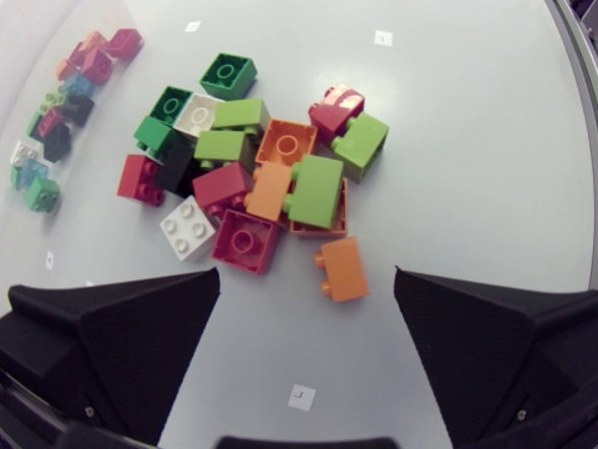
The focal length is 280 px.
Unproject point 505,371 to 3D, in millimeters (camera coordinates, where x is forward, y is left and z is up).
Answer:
(42, -43, -32)

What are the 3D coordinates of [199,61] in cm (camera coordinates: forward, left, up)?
(21.7, 9.3, 14.8)

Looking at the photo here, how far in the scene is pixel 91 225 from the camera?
0.21 m

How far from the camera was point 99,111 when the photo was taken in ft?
0.76

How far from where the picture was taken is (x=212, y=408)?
17.0cm

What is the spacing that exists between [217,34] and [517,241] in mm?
314

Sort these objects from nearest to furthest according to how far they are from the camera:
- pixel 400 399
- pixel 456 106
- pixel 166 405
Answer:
pixel 166 405 < pixel 400 399 < pixel 456 106

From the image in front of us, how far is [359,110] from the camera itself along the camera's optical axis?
161 millimetres

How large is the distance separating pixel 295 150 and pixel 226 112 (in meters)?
0.05

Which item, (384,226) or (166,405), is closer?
(166,405)

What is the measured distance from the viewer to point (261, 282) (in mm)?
179

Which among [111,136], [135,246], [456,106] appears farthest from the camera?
[111,136]

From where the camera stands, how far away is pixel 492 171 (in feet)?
0.54

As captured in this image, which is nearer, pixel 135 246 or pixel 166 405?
pixel 166 405

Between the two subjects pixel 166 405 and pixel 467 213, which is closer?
pixel 166 405

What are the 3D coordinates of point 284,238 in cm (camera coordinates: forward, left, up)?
(18.1, 0.9, -0.9)

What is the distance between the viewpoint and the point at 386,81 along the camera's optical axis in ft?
0.61

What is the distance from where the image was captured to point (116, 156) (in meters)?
0.22

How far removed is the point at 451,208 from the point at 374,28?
0.17 metres

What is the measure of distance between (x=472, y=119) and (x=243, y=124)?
167mm

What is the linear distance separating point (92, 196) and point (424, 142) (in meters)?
0.29

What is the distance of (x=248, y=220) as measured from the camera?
173mm

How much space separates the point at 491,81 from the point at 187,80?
0.27 m
